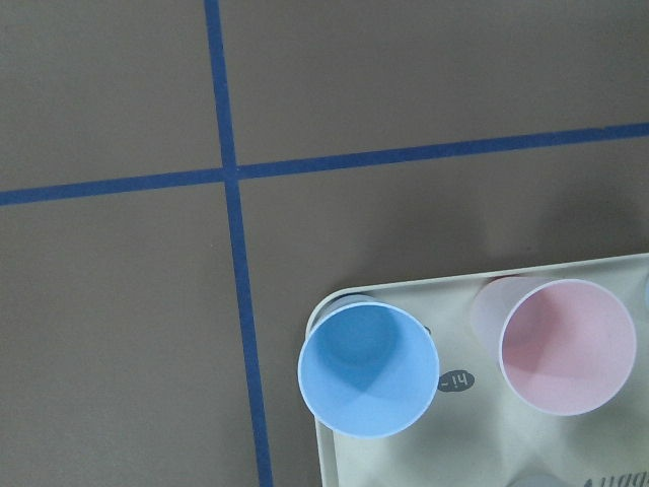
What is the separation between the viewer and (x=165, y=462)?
342 mm

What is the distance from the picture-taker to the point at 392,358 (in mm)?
322

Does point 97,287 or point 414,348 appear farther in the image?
point 97,287

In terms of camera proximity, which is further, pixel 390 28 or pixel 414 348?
pixel 390 28

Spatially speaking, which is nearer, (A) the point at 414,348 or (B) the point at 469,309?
(A) the point at 414,348

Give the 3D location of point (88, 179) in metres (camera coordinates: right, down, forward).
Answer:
(-0.165, -0.047, 0.330)

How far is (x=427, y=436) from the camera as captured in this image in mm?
343

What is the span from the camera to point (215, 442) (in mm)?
342

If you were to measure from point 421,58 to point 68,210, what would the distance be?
0.884 ft

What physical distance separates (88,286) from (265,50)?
0.681 ft

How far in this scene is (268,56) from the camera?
328 millimetres

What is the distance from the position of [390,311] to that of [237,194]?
0.136 m

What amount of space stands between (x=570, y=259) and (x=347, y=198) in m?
0.167

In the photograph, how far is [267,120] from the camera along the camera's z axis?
0.330 meters

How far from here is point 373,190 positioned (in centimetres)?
33.4

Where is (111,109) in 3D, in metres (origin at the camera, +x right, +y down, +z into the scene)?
(-0.149, -0.095, 0.328)

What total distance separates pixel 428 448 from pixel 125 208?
0.278 m

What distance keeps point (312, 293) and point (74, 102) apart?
0.698 ft

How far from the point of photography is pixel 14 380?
1.106 ft

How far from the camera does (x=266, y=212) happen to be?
33.4 centimetres

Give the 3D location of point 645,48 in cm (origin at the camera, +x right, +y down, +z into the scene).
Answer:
(22.7, -14.1, 33.2)
